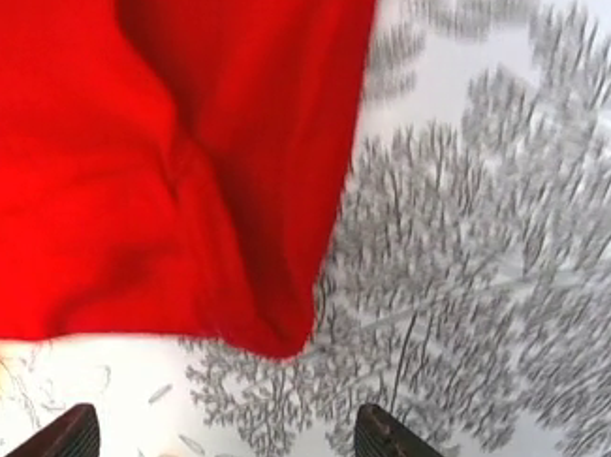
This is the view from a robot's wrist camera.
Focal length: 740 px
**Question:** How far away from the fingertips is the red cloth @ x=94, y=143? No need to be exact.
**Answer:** Around 0.07 m, I'd say.

